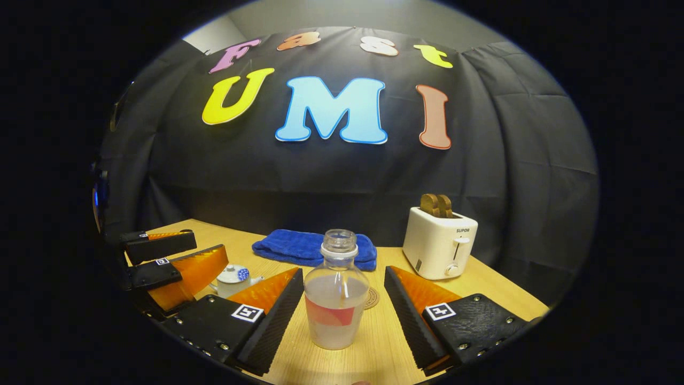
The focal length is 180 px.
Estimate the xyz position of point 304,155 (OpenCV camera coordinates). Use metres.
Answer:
(-0.121, -0.143, 0.493)

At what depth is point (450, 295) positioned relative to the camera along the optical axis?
0.252ft

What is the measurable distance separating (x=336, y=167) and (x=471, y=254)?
0.681 m

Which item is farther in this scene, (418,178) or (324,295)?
(418,178)

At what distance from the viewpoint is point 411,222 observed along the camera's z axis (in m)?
0.457

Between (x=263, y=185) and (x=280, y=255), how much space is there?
0.848ft

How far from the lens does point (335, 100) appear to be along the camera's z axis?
476 mm

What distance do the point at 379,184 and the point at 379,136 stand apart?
17.4cm

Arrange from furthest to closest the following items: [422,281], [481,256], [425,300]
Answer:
[481,256], [422,281], [425,300]

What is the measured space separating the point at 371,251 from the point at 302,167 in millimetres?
337

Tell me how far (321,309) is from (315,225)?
0.430 meters

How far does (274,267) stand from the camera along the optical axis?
352 millimetres

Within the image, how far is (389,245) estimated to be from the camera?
54.9cm

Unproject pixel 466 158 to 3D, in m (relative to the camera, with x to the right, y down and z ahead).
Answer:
(0.480, -0.174, 0.517)

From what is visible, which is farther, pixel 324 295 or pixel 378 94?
pixel 378 94

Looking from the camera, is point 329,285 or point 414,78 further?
point 414,78

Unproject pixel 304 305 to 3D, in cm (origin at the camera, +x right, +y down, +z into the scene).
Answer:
(-6.9, 21.6, 23.5)

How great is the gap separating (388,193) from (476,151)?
447mm

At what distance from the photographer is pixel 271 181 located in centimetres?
50.0

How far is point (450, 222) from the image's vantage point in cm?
29.5

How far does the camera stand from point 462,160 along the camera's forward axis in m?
0.521

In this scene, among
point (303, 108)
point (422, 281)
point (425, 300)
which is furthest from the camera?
point (303, 108)

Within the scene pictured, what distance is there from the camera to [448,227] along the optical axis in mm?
288
